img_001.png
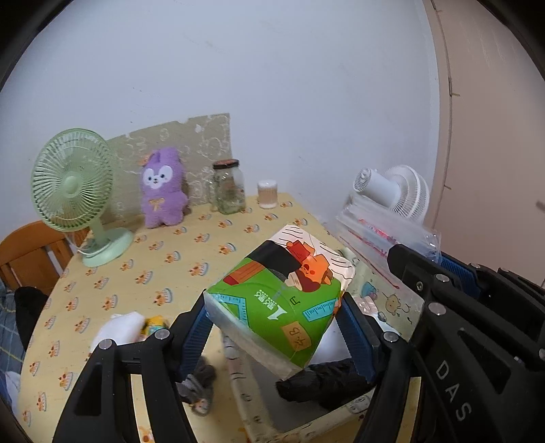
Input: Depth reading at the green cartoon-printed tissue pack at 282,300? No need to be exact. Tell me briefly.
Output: I'd estimate 4 inches.
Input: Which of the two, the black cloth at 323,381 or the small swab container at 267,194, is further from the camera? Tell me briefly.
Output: It would be the small swab container.
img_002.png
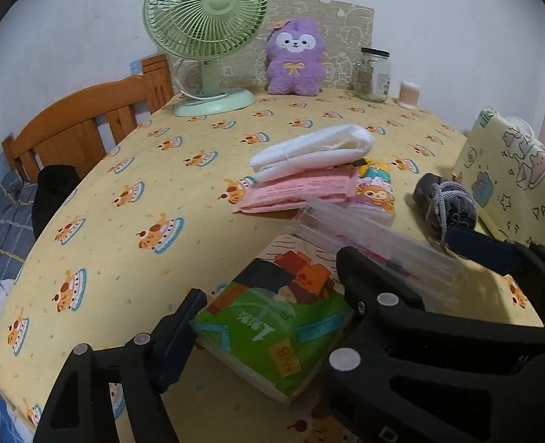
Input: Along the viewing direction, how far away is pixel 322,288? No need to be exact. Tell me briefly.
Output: 4 inches from the camera.
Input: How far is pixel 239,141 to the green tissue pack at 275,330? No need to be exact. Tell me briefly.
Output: Close to 10 inches.
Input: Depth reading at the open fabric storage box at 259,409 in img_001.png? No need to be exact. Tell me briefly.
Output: 4 inches.
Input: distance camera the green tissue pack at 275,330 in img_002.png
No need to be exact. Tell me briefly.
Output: The depth is 3 inches.
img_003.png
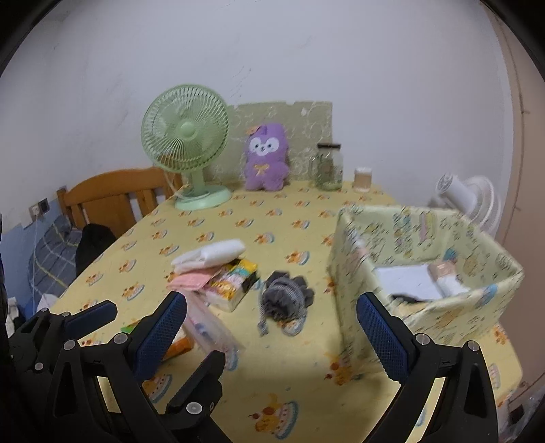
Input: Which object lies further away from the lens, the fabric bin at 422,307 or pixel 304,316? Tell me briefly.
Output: Pixel 304,316 sits farther back.
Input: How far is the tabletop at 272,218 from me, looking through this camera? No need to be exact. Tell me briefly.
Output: It's 18 inches away.
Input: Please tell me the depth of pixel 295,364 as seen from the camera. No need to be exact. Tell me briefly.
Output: Depth: 7 inches.
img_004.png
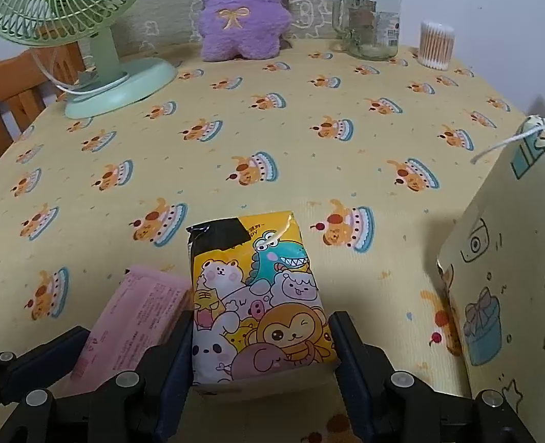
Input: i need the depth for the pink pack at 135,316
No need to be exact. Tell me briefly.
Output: 5 inches from the camera.
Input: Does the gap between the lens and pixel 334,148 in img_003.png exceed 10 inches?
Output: Yep.
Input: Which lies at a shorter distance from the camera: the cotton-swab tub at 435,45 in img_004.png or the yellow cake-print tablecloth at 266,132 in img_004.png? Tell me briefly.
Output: The yellow cake-print tablecloth is nearer.
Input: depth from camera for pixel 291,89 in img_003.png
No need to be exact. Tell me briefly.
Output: Roughly 22 inches from the viewpoint.
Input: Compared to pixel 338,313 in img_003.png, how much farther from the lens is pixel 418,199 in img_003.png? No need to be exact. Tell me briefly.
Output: Roughly 19 inches.
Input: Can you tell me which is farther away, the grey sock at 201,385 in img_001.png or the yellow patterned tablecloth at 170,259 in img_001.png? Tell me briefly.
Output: My answer is the yellow patterned tablecloth.
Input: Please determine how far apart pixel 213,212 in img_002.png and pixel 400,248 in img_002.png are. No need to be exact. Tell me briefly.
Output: Roughly 5 inches in a straight line.
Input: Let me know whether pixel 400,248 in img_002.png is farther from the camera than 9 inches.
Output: Nope.
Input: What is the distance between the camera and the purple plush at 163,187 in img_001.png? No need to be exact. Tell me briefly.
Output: Maybe 19 inches.
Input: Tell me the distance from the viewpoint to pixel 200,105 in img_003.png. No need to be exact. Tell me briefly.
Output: Approximately 16 inches.
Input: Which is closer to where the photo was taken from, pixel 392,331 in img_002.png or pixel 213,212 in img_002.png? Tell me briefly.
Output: That's pixel 392,331 in img_002.png.
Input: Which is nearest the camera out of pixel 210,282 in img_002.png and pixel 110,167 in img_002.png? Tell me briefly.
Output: Pixel 210,282 in img_002.png sits closer.
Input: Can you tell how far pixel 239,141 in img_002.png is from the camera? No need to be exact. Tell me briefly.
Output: About 11 inches from the camera.
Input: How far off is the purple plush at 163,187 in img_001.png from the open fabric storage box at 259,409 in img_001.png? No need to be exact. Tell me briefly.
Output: Approximately 21 inches.
